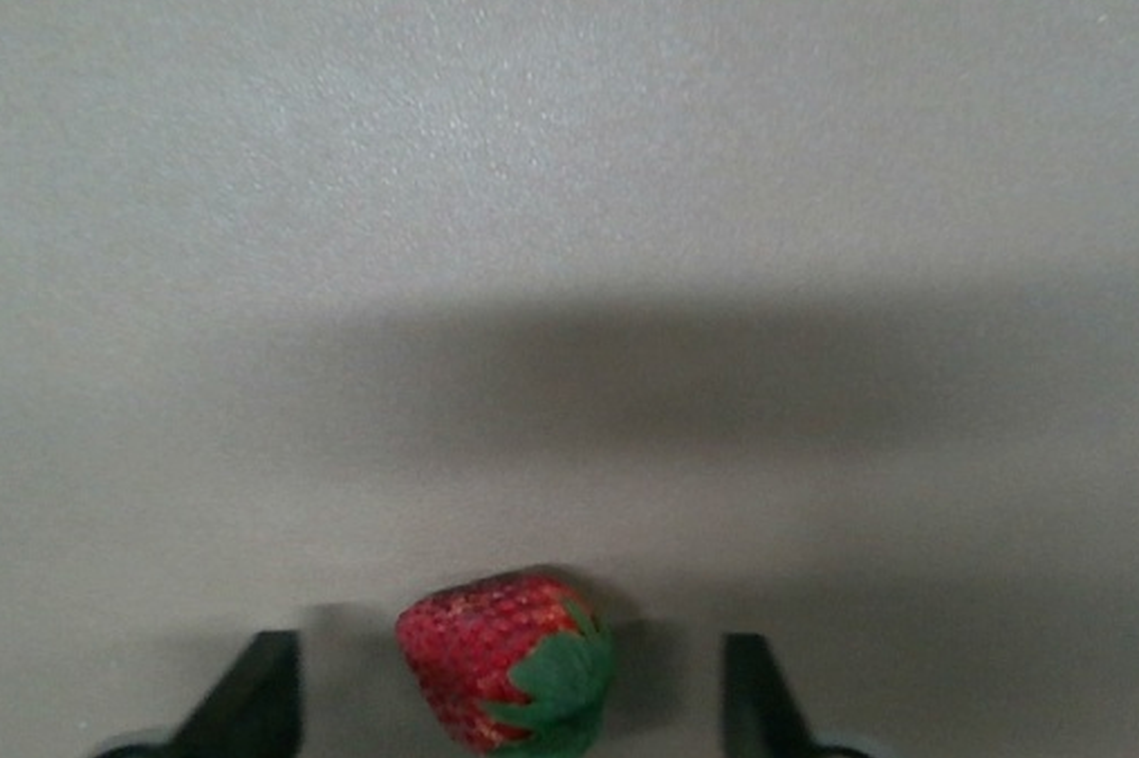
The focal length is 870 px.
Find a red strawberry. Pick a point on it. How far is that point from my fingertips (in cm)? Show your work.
Where the fingertips would meet: pixel (510, 665), depth ≈ 16.4 cm
Red strawberry: pixel (510, 651), depth ≈ 14.2 cm
Forward = object depth - fingertip depth = 14.2 - 16.4 = -2.2 cm
Right of the fingertips ≈ 0.1 cm
Down from the fingertips ≈ -1.1 cm
Straight-line distance = √(forward² + right² + down²) = √((-2.2)² + 0.1² + (-1.1)²) = 2.5 cm
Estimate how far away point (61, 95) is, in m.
0.150
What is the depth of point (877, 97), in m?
0.145
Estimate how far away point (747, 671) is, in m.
0.138
